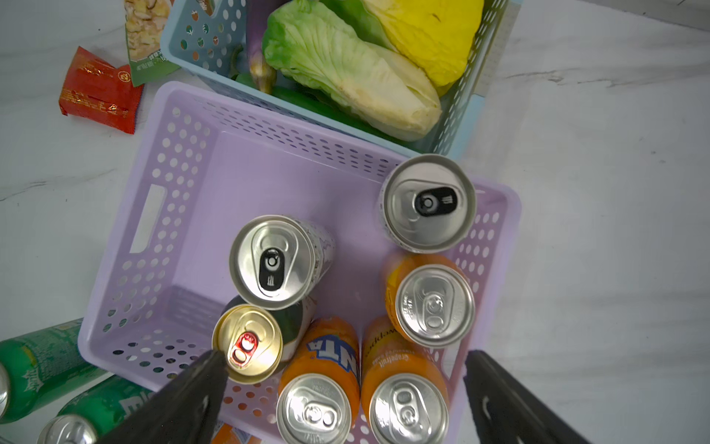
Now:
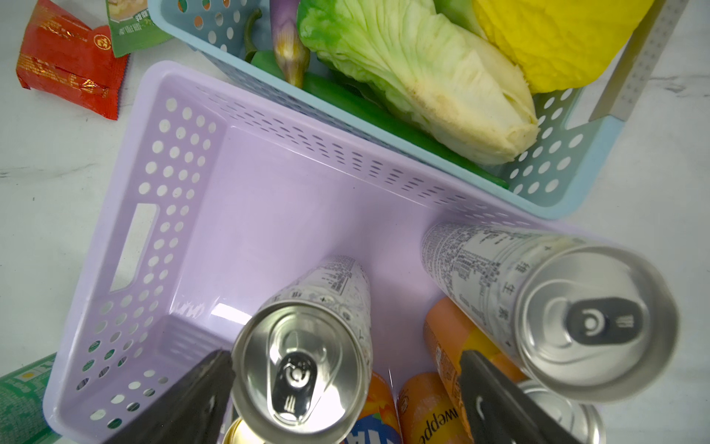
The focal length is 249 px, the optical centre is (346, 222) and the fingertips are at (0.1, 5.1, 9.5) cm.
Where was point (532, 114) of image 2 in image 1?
[434, 101]
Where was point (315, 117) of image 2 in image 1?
[278, 111]
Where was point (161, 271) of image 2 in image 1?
[168, 245]
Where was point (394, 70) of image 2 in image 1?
[327, 75]
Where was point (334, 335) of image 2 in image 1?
[292, 234]
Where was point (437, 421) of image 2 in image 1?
[382, 335]
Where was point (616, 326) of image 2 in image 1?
[442, 203]
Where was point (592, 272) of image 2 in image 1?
[427, 173]
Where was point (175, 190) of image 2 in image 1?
[179, 178]
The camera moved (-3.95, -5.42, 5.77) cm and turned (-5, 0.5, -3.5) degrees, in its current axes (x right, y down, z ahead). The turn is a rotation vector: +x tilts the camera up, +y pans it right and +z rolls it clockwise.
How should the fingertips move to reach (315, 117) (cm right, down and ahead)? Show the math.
Match in image 1: (278, 111)
Lens distortion: small, but non-square pixels can throw off triangulation
Estimated depth ≈ 16.8 cm
Right of the camera ≈ -2.1 cm
Down from the camera ≈ -6.6 cm
Offset = (right, down, depth) − fingertips = (-2.1, -6.6, 16.8) − (0.1, 5.1, 9.5) = (-2.2, -11.7, 7.3) cm
Is that point where the fingertips would close? no
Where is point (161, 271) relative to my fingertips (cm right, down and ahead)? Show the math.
Match in image 1: (168, 245)
Lens distortion: small
Corrected for the turn = (168, 245) rotated by (5, -0.5, 3.5) degrees = (165, 212)
Shift in y = 212 − 271 = -59 px
Pixels from centre = 212 − 222 = -10 px
Depth = (focal length × move down − pixels from centre × move ahead) ÷ shift = (249 × (-5.42) − (-10) × 5.77) ÷ (-59) = (-1349.58 − (-57.7)) ÷ (-59) = -1291.88 ÷ (-59) = 21.9 cm
Right of the camera ≈ -16.3 cm
Down from the camera ≈ 4.0 cm
Offset = (right, down, depth) − fingertips = (-16.3, 4.0, 21.9) − (0.1, 5.1, 9.5) = (-16.4, -1.1, 12.4) cm
Is that point where the fingertips would close? no
